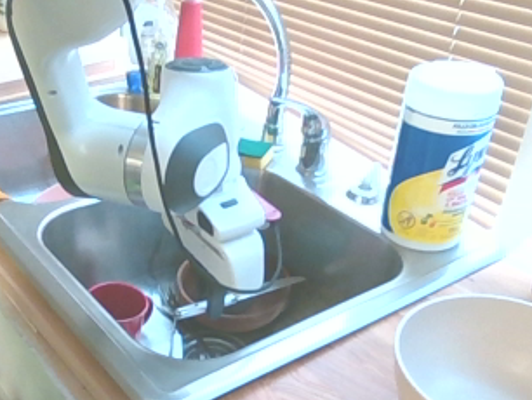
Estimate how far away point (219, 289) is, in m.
0.877
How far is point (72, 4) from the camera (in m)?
0.489
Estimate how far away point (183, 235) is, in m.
0.877
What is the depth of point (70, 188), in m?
0.724
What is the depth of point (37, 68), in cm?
60.2
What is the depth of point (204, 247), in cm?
82.7
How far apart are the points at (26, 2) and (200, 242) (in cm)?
38.5
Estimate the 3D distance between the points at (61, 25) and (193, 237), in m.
0.375
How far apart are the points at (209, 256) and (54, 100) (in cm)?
27.6
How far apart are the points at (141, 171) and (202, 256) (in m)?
0.207
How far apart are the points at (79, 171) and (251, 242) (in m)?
0.207
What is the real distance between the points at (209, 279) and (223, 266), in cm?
7.6
